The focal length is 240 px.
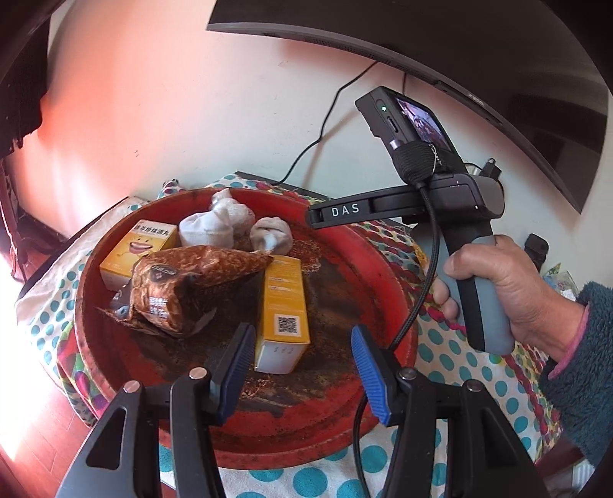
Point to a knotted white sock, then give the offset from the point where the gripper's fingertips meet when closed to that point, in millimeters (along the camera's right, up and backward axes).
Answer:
(271, 234), offset (-34, 68, -129)

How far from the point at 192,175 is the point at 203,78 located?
0.809 ft

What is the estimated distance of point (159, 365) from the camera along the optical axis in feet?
0.478

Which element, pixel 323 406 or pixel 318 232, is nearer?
pixel 323 406

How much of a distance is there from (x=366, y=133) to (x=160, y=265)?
439 millimetres

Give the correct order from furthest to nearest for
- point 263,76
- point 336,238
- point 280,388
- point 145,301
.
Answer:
point 263,76
point 336,238
point 280,388
point 145,301

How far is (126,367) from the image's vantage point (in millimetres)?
131

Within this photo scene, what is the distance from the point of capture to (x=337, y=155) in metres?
0.447

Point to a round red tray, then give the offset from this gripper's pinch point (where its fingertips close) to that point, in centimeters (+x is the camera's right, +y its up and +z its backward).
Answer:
(387, 276), offset (10.1, 2.0, -13.7)

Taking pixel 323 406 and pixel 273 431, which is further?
pixel 323 406

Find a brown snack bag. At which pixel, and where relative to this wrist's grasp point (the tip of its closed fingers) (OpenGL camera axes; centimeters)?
(183,284), offset (-7.0, 2.3, 0.5)

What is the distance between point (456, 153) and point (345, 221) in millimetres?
117

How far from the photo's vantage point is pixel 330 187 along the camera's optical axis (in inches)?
19.30

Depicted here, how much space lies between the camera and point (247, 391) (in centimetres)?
15.5

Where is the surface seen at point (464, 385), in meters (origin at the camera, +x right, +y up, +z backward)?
(0.058, -0.044, -0.061)

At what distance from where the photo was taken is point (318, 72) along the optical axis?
34.6 cm

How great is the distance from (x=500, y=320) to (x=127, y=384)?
217 mm

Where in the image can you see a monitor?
[460,38]

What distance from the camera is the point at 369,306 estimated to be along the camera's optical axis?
264 mm

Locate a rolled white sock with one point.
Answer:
(206, 230)

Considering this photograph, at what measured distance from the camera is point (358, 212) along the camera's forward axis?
6.12 inches

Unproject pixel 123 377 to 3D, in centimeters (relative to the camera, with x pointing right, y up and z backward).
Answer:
(-13.3, -8.5, -12.2)
